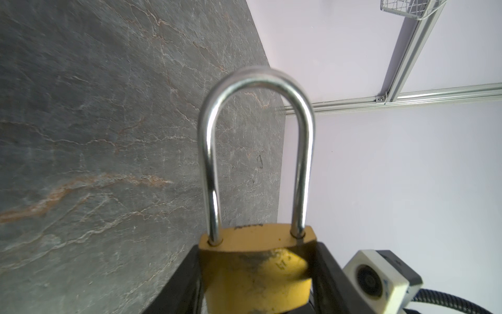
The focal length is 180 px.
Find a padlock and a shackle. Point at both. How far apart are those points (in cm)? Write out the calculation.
Padlock: pixel (255, 261), depth ≈ 7.7 cm
Shackle: pixel (260, 76), depth ≈ 6.3 cm
Gap in the image plane ≈ 6.9 cm
Depth gap = 7.7 − 6.3 = 1.4 cm
Distance = √(gap in the image plane² + depth gap²) = √(6.9² + 1.4²) = 7.0 cm
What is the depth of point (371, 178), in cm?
63.2
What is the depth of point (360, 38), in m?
0.486
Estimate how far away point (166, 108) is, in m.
0.203
